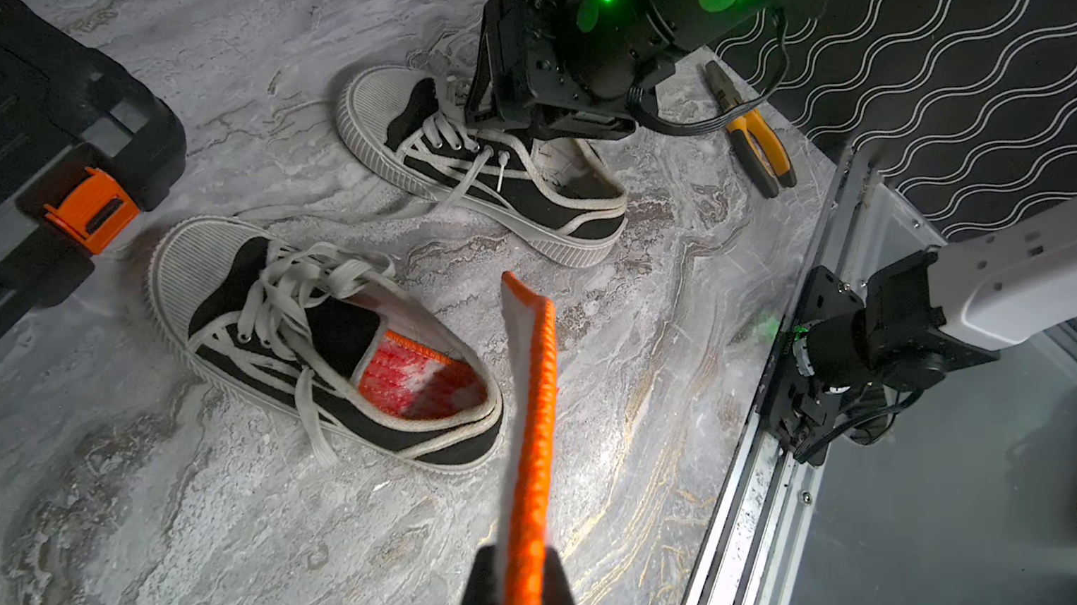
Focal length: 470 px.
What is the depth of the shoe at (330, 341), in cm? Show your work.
True span: about 23.2 cm
Edges: (170, 232), (491, 451)
Span in the image = sqrt((491 - 170)^2 + (451 - 232)^2) = 389 px
Distance = focal length * true span / span in the image = 470 * 23.2 / 389 = 28.0 cm
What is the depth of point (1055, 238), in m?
0.304
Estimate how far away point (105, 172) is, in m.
0.264
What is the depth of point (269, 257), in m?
0.294
